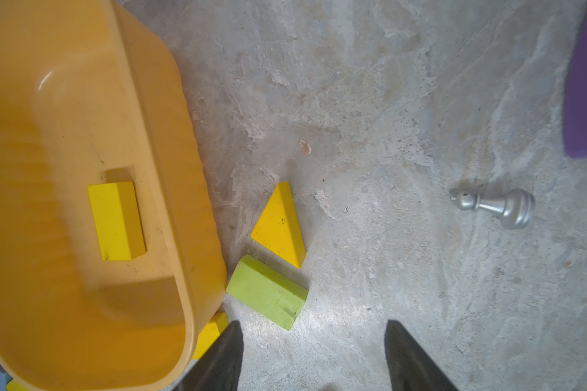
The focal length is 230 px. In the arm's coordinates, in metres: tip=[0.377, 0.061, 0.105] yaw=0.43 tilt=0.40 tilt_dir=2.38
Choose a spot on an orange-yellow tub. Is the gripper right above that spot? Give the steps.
Orange-yellow tub: pixel (102, 324)
Going straight down, the gripper lands at: (332, 257)
Error right in the picture ~ -0.207 m
Error up in the picture ~ -0.065 m
Picture right, in the arm's axes = (cos(yaw), sin(yaw)) = (cos(0.43), sin(0.43)) = (0.909, 0.417)
Picture up, in the arm's axes = (-sin(yaw), cos(yaw)) = (-0.417, 0.909)
Move = error right * picture right + error up * picture up = -0.207 * (0.909, 0.417) + (-0.065) * (-0.417, 0.909) = (-0.161, -0.145) m
Target = tip + move = (0.377, 0.061) + (-0.161, -0.145) = (0.216, -0.084) m
Length of the move = sqrt((-0.161)**2 + (-0.145)**2) = 0.217 m
Lined up (within 0.02 m)? 0.217 >= 0.02, so no
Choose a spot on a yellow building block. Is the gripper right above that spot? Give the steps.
Yellow building block: pixel (115, 212)
Going straight down, the gripper lands at: (332, 257)
Error right in the picture ~ -0.173 m
Error up in the picture ~ 0.033 m
Picture right, in the arm's axes = (cos(yaw), sin(yaw)) = (cos(0.43), sin(0.43)) = (0.909, 0.417)
Picture up, in the arm's axes = (-sin(yaw), cos(yaw)) = (-0.417, 0.909)
Move = error right * picture right + error up * picture up = -0.173 * (0.909, 0.417) + 0.033 * (-0.417, 0.909) = (-0.171, -0.042) m
Target = tip + move = (0.377, 0.061) + (-0.171, -0.042) = (0.206, 0.019) m
Length of the move = sqrt((-0.171)**2 + (-0.042)**2) = 0.176 m
Lined up (within 0.02 m)? 0.176 >= 0.02, so no
